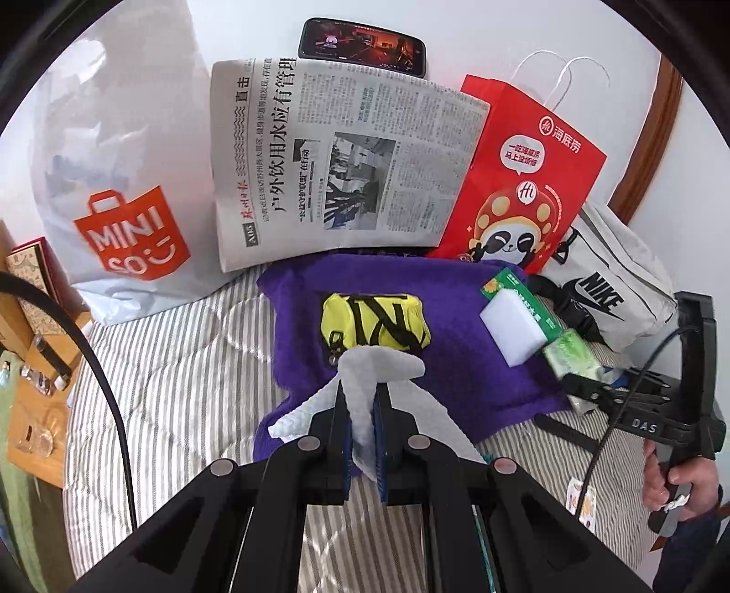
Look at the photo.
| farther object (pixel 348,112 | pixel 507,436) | pixel 507,436 |
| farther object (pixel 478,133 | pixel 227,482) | pixel 478,133 |
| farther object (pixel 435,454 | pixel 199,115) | pixel 199,115 |
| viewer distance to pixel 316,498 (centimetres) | 6 |
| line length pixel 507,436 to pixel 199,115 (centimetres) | 40 |
